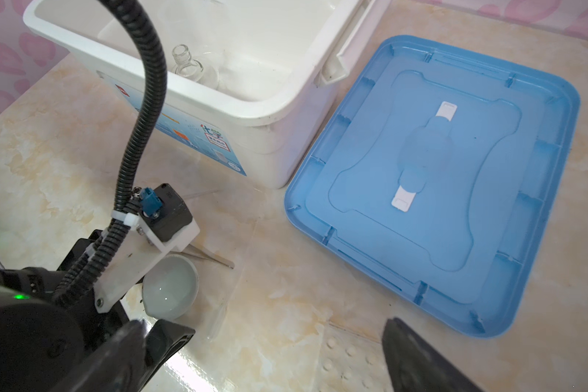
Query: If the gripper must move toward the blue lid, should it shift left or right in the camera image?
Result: Right
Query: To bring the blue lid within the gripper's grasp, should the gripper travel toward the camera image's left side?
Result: No
